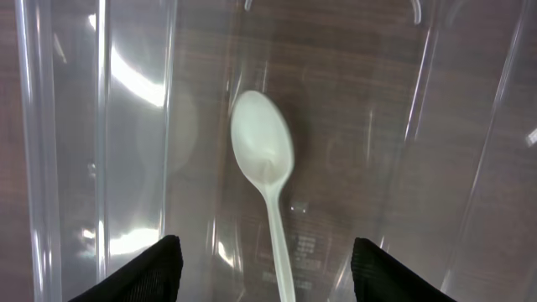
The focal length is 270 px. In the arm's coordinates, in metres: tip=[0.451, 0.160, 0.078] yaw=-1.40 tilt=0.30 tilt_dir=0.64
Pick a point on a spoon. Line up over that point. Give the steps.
Spoon: at (267, 164)
Going straight down, the gripper lands at: (283, 185)
Gap right in the image ≈ -0.010 m
Gap up in the image ≈ 0.014 m
Image right, in the arm's axes = (cos(yaw), sin(yaw)) = (cos(-1.40), sin(-1.40)) = (0.170, -0.985)
Image up, in the arm's axes = (-sin(yaw), cos(yaw)) = (0.985, 0.170)
Move = gap right · image right + gap up · image up = -0.010 · (0.170, -0.985) + 0.014 · (0.985, 0.170) = (0.012, 0.012) m
Goal = tip + move = (0.451, 0.160) + (0.012, 0.012) = (0.463, 0.172) m
Distance to move = √(0.012² + 0.012²) = 0.017 m
Lined up to begin with (within 0.02 m)? 0.017 < 0.02, so yes
